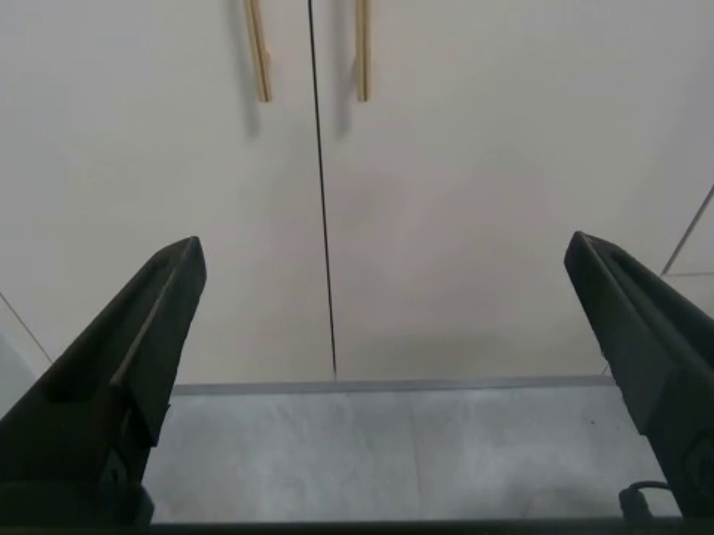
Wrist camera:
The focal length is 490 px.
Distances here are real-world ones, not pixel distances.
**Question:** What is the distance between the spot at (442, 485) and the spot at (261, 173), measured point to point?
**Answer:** about 0.514 metres

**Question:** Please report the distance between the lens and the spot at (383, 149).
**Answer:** about 0.424 metres

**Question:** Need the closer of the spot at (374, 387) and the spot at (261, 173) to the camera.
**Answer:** the spot at (261, 173)

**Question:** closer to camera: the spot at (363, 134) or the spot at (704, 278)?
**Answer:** the spot at (363, 134)

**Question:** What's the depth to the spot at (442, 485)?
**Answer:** about 0.689 metres

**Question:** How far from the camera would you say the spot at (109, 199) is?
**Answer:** about 0.452 metres

